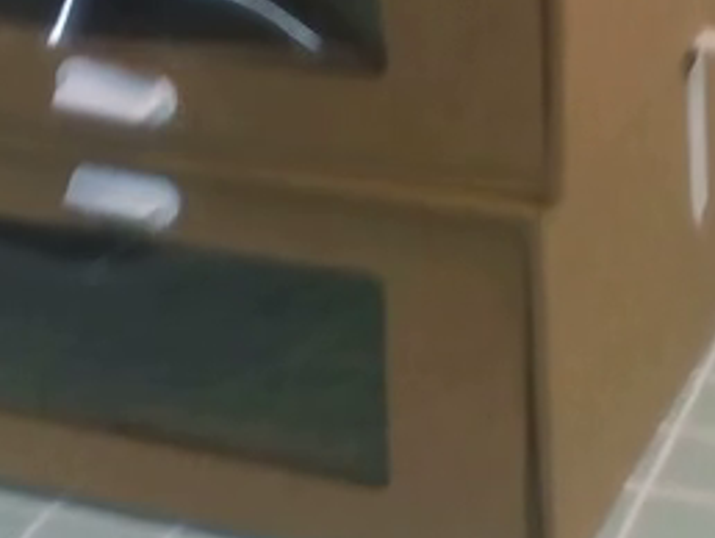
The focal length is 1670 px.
the depth at pixel column 54, row 1? 0.486 meters
Work out how far pixel column 613, row 375 is from the camera's viewpoint. 0.543 meters
Report the depth value at pixel column 624, row 439. 0.572 meters
Where along the depth axis is pixel column 569, row 126, counting from the camera? 0.444 meters
